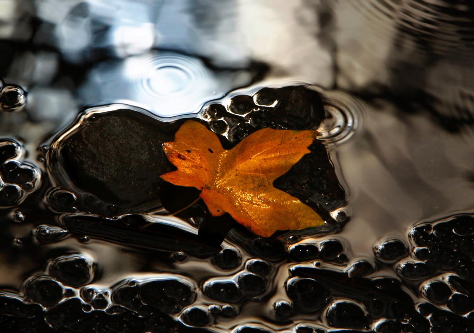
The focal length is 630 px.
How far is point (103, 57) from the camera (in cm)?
26.3
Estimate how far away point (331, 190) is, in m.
0.243
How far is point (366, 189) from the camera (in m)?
0.245
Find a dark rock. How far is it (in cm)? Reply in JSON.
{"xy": [113, 160], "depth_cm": 23.9}
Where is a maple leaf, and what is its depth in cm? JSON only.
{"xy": [243, 176], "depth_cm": 23.3}
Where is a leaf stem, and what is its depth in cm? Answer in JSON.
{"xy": [172, 214], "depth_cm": 23.6}
